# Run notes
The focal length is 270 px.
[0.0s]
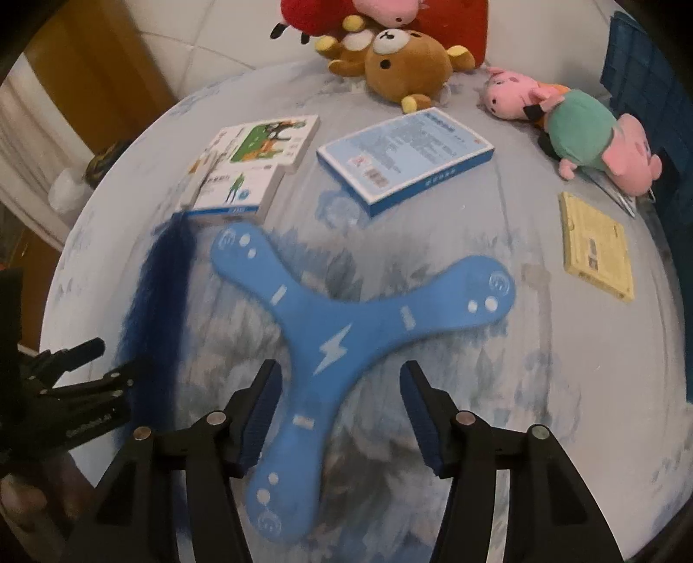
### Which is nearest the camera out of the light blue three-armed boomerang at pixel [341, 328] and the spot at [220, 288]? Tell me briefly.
The light blue three-armed boomerang at pixel [341, 328], I think.

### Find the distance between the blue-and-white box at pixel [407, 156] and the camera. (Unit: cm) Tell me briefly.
Roughly 22.6 centimetres.

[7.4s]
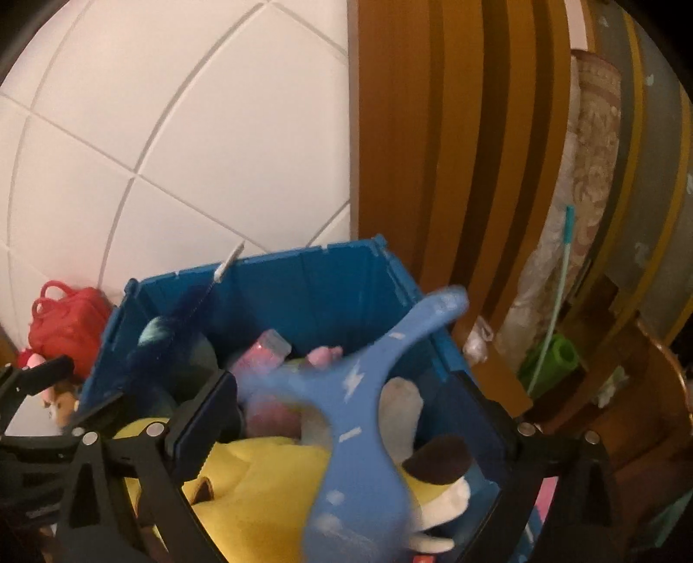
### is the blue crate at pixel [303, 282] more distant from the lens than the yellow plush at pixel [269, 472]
yes

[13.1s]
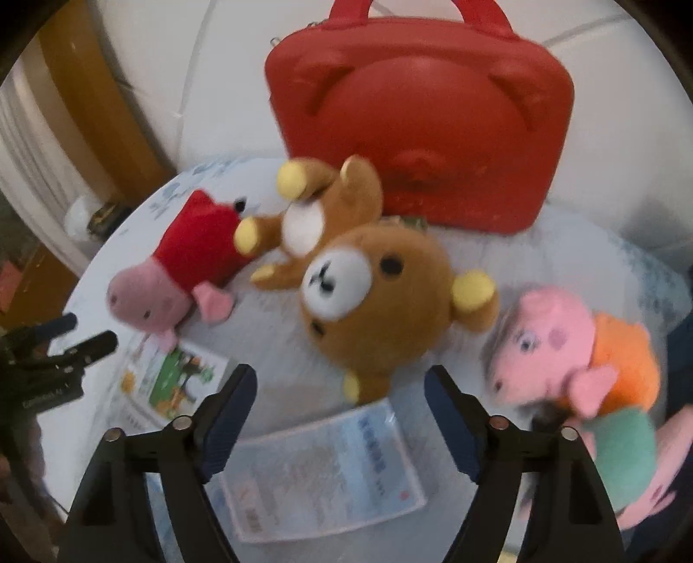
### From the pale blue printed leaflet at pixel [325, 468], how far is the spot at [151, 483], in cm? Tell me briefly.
It's about 20.4 centimetres.

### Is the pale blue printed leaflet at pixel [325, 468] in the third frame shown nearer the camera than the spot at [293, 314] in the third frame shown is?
yes

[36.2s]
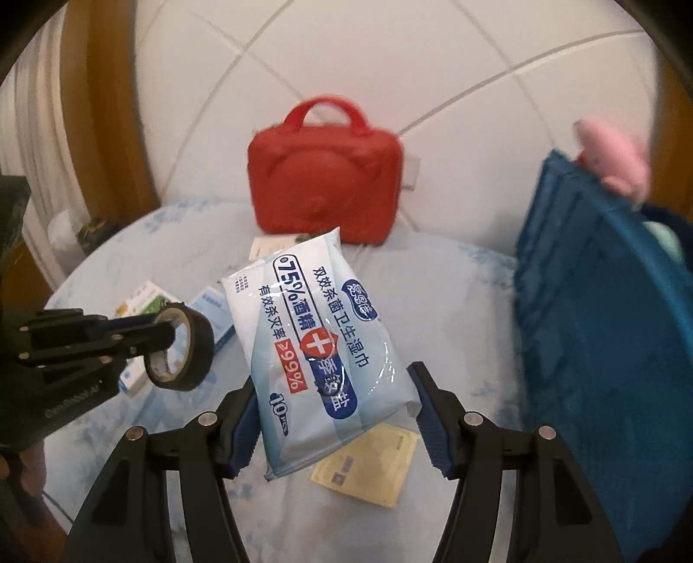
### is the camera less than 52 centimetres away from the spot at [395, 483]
yes

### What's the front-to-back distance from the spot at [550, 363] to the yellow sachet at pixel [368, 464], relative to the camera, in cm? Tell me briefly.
4.7 centimetres behind.

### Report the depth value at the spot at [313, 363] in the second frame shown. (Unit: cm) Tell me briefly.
It's 35.7 centimetres away.

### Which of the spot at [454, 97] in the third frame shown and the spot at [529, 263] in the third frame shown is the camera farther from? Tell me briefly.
The spot at [529, 263] in the third frame shown is the farther one.

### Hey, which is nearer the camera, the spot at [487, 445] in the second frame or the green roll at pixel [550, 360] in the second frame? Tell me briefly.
The spot at [487, 445] in the second frame is closer to the camera.

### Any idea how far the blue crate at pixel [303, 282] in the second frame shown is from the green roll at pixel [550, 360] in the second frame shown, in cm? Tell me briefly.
96.9 centimetres or so.

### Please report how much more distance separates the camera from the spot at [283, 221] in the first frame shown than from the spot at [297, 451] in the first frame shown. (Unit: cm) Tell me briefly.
Around 8.5 centimetres deeper.

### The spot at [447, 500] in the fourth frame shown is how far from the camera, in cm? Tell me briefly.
About 22.6 centimetres.

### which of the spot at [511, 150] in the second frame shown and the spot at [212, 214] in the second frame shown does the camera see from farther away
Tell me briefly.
The spot at [212, 214] in the second frame shown is deeper.

